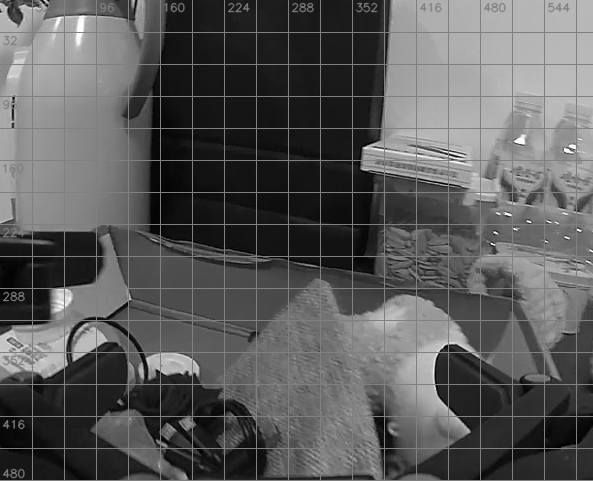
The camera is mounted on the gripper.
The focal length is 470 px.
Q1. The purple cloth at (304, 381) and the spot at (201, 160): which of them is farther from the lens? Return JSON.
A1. {"estimate": "spot at (201, 160)"}

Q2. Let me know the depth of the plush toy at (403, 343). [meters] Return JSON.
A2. {"estimate_m": 0.221}

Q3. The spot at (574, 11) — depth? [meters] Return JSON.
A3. {"estimate_m": 0.433}

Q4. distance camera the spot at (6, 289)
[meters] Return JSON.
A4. {"estimate_m": 0.089}

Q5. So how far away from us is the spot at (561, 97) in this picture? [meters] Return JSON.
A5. {"estimate_m": 0.468}

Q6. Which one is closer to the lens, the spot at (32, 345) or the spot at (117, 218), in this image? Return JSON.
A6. {"estimate": "spot at (32, 345)"}

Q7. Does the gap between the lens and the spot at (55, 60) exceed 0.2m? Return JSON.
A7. {"estimate": true}

